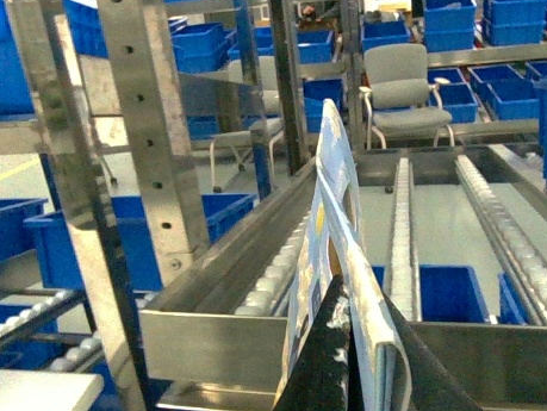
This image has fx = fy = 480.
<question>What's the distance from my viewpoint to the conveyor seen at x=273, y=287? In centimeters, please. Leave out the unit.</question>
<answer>55.9</answer>
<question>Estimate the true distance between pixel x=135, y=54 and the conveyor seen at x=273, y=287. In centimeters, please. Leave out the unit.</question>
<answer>29.4</answer>
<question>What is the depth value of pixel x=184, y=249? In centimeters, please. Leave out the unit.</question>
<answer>57.4</answer>
